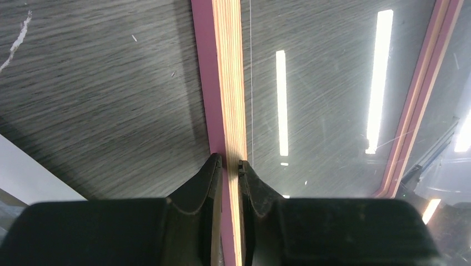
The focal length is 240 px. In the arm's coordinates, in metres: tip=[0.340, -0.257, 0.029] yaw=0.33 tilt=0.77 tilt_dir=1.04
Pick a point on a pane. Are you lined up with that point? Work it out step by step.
Pane: pixel (309, 38)
Spot straight below the gripper: (229, 162)
Offset right in the picture ≈ 0.083 m
Offset up in the picture ≈ 0.071 m
Picture right, in the arm's axes = (cos(yaw), sin(yaw)) = (cos(0.33), sin(0.33)) = (0.946, 0.324)
Picture up, in the arm's axes = (-sin(yaw), cos(yaw)) = (-0.324, 0.946)
Move = offset right × picture right + offset up × picture up = 0.083 × (0.946, 0.324) + 0.071 × (-0.324, 0.946) = (0.056, 0.094) m
New position = tip + move = (0.340, -0.257) + (0.056, 0.094) = (0.396, -0.163) m
Length of the move = √(0.056² + 0.094²) = 0.109 m
Lined up (within 0.02 m)? 0.109 ≥ 0.02, so no
